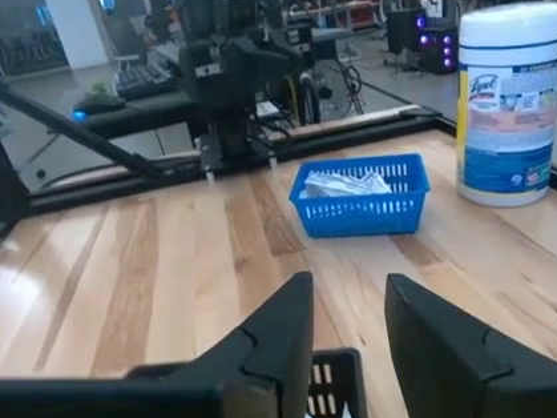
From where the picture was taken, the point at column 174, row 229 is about 58.6 centimeters away.
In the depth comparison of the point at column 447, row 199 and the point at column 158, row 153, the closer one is the point at column 447, row 199.
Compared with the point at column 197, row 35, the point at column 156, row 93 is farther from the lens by 52.3 centimeters.
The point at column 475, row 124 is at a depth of 46.5 centimeters.
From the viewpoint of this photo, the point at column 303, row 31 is 57.5 centimeters away.
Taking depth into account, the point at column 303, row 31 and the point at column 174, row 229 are 31.4 centimeters apart.
